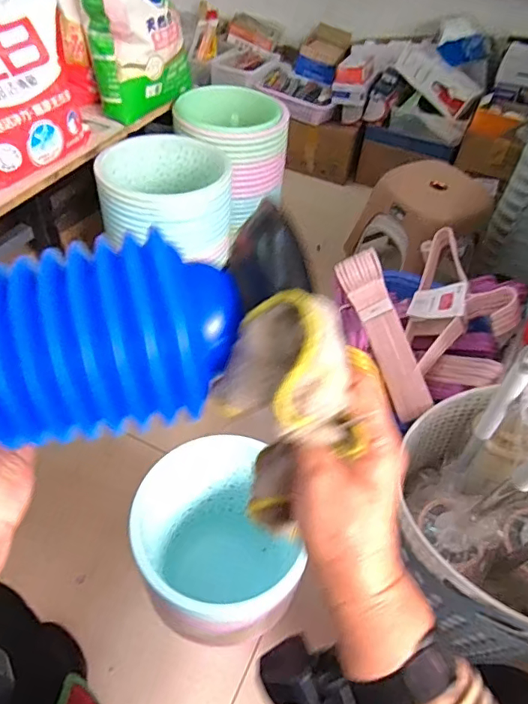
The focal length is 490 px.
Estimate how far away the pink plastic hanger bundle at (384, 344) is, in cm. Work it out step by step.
Opposite edges: (352, 255), (417, 418)
Physical size ≈ 30.7 cm
Size in pixels = √((417 - 352)² + (418 - 255)²) = 175 px
Distance = focal length × physical size / size in pixels = 490 × 30.7 / 175 = 86.0 cm
